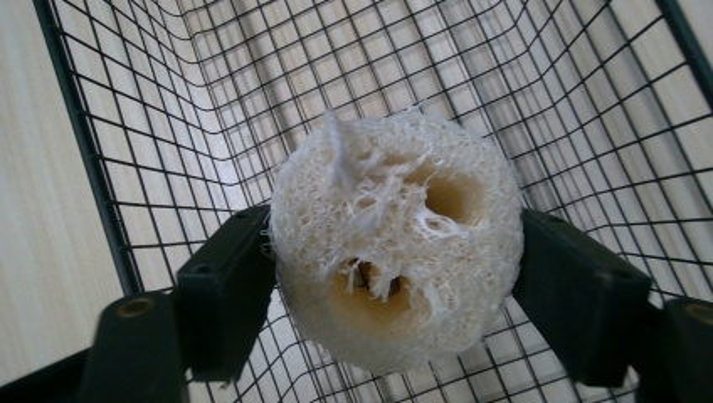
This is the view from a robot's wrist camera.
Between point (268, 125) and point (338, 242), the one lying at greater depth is point (268, 125).
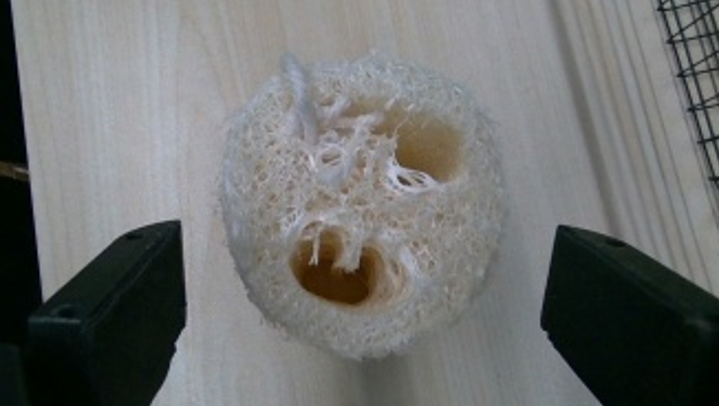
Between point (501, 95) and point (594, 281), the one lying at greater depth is point (501, 95).
